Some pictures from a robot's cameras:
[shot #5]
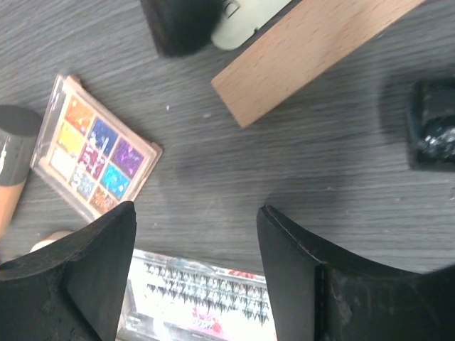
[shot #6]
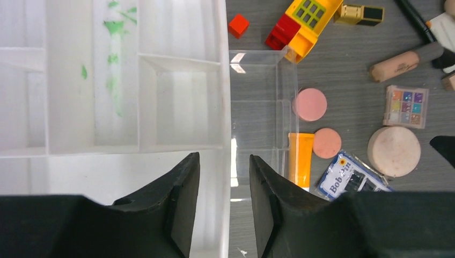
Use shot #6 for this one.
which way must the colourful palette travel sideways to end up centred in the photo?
Left.
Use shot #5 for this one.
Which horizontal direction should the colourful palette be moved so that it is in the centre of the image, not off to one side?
Right.
